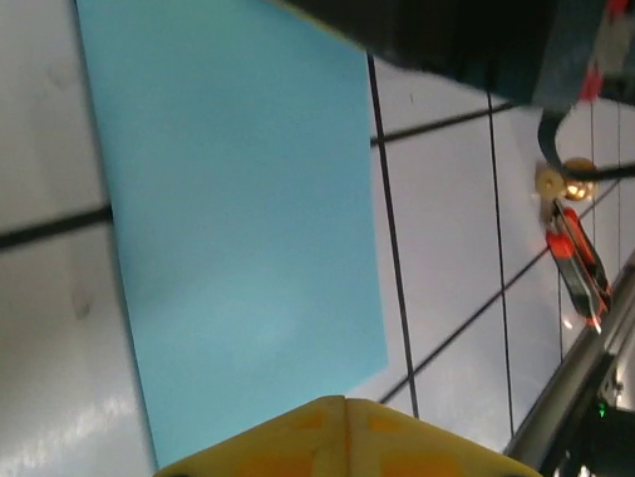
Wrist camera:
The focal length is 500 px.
[request] What distance separates the paper sheet at (235, 215) from the camera (cm)?
[reply] 13.8
[request] How much distance separates the camera from point (453, 195) (cm)?
[reply] 23.0
[request] Taking depth into account, what's the distance between the paper sheet at (235, 215) and point (621, 260) (cm)?
[reply] 52.7
[request] Is it point (163, 212) or point (621, 260) that's farther from the camera?
[reply] point (621, 260)
[request] Please identify which of point (451, 192) and point (609, 247) is nearest the camera.
[reply] point (451, 192)
